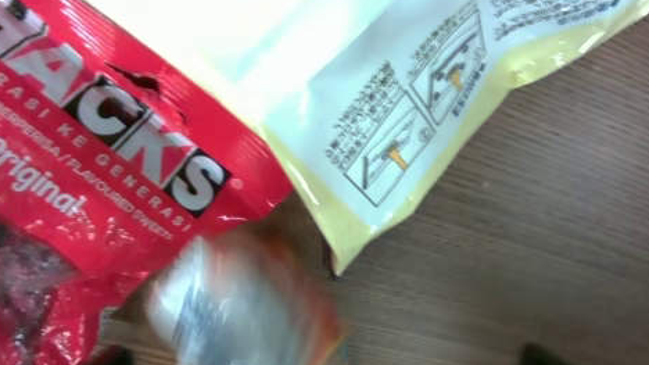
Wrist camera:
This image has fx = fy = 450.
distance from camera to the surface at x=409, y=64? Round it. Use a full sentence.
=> Along the camera's viewing axis, the surface at x=409, y=64 is 5 inches out.
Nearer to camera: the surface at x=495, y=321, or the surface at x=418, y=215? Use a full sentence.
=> Depth-wise, of the surface at x=495, y=321 and the surface at x=418, y=215, the nearer is the surface at x=418, y=215.
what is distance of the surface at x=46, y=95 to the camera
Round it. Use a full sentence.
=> Seen from the camera, the surface at x=46, y=95 lies at a depth of 5 inches.
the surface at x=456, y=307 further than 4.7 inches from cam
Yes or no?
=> yes
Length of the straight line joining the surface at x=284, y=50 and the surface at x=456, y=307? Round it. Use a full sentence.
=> The estimated distance from the surface at x=456, y=307 to the surface at x=284, y=50 is 6 inches.
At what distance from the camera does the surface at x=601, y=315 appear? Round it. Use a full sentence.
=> Seen from the camera, the surface at x=601, y=315 lies at a depth of 9 inches.
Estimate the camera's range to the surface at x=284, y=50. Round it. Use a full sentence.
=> The distance between the lens and the surface at x=284, y=50 is 4 inches.
